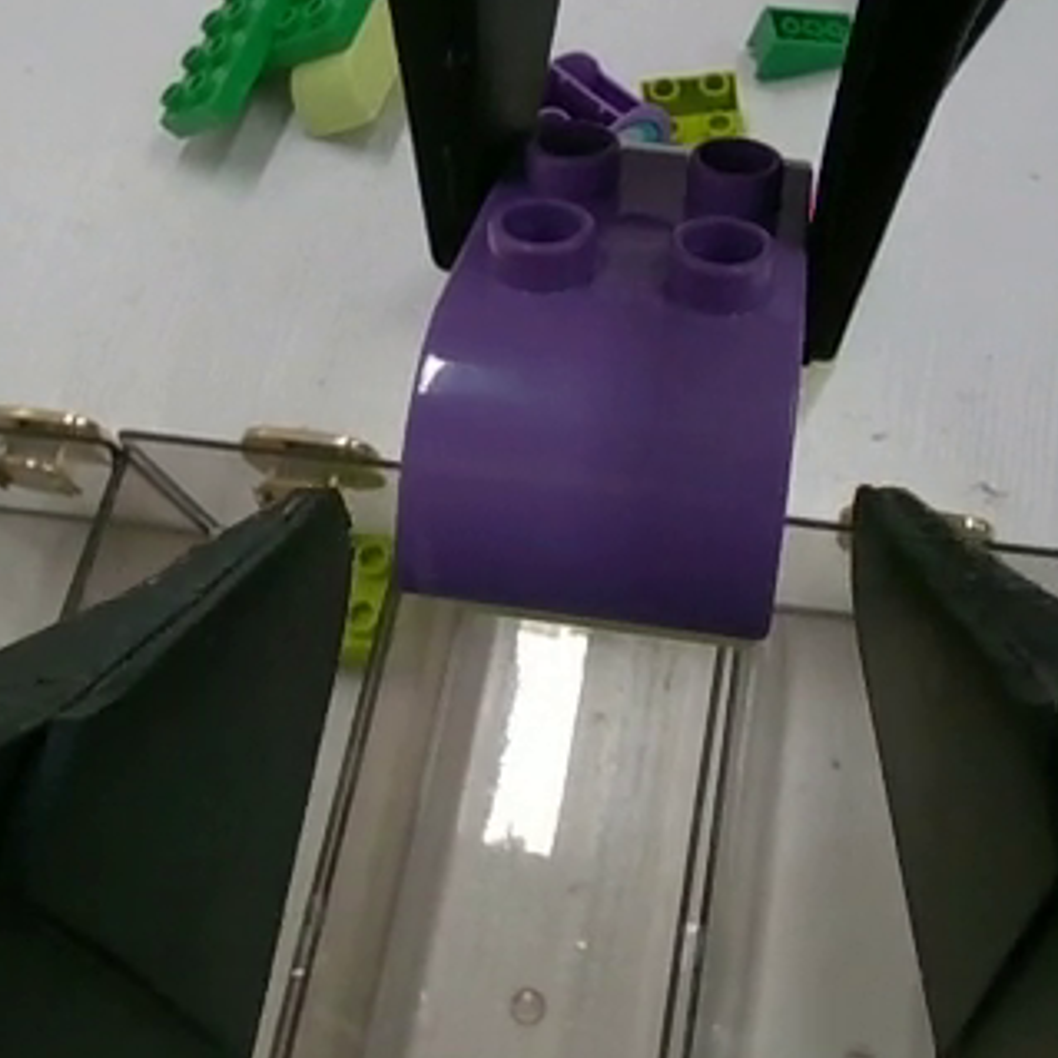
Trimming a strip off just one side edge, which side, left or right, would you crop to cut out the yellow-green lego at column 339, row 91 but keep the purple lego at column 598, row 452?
Left.
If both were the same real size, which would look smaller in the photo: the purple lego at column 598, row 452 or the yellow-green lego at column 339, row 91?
The yellow-green lego.
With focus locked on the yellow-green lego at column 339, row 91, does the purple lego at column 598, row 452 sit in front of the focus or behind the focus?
In front of the focus.
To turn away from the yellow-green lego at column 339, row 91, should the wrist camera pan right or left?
Right.
